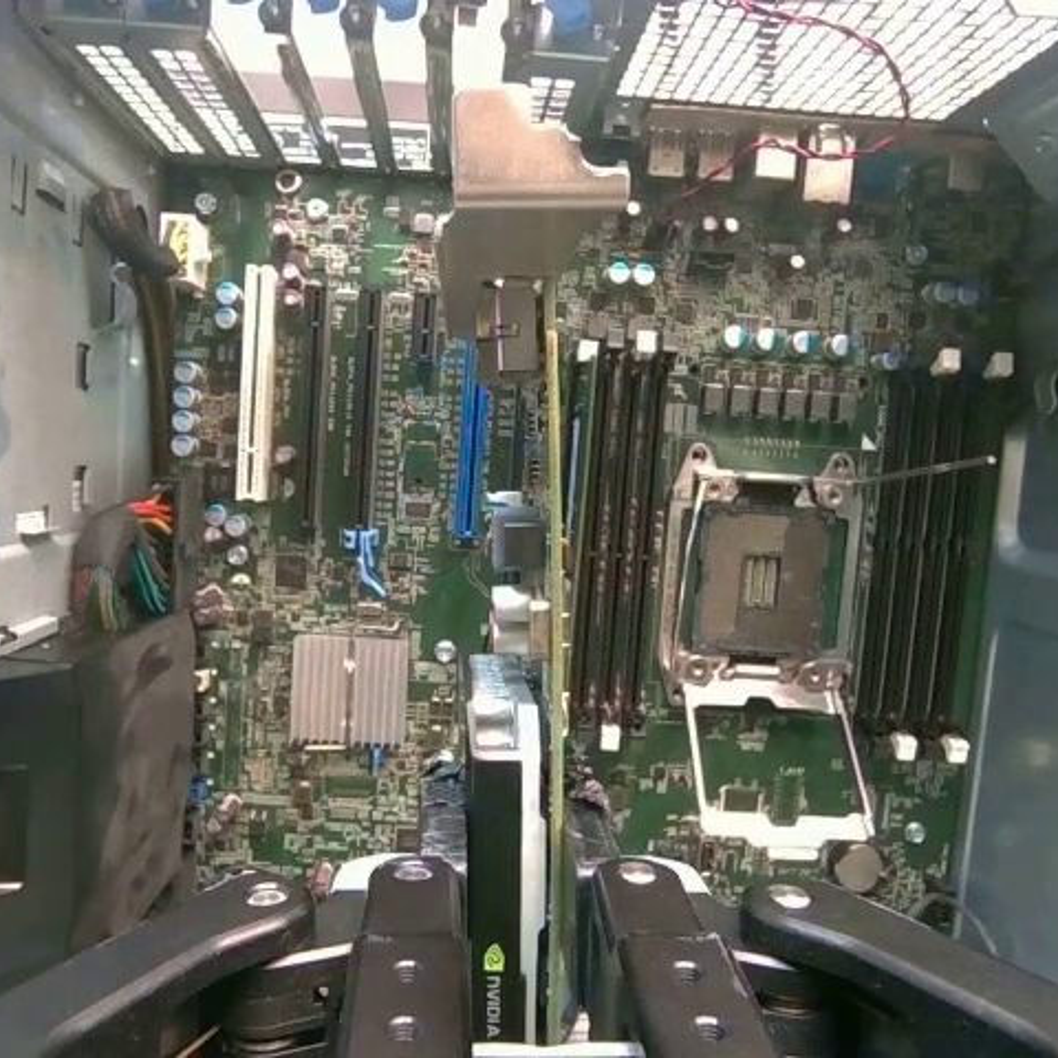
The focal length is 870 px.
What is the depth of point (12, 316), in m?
0.227
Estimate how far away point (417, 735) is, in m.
0.344
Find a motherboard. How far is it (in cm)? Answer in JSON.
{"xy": [774, 351], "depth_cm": 33.2}
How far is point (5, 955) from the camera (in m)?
0.214
